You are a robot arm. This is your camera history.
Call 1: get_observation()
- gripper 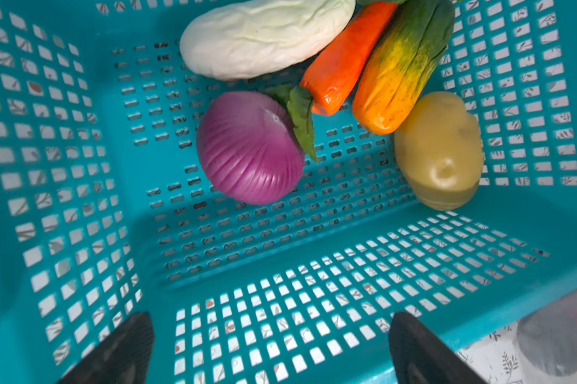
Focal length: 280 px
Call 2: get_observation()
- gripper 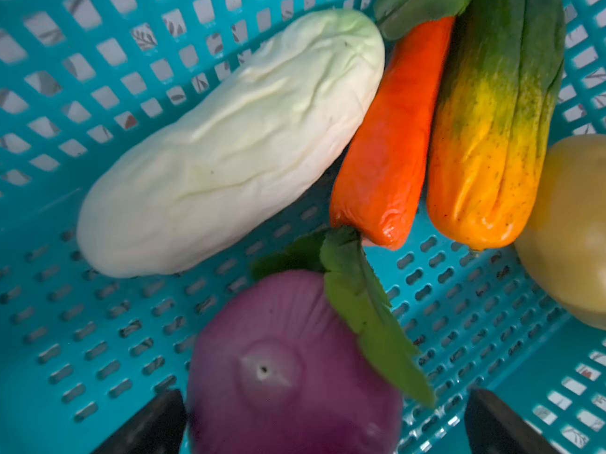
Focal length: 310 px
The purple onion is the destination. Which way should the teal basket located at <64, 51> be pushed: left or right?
right

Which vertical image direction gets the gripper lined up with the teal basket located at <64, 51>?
up

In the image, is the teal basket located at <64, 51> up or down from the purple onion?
up

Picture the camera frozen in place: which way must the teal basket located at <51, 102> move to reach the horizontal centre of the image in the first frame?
right

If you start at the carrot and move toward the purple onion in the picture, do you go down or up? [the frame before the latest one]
down

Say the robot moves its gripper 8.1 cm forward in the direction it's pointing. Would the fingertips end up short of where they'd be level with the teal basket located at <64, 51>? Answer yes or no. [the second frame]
no

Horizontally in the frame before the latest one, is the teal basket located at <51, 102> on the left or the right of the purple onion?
left

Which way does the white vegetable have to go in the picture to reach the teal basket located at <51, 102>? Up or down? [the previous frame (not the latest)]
down

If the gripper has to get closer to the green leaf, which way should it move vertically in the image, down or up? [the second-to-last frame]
up

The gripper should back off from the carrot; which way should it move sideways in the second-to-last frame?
left

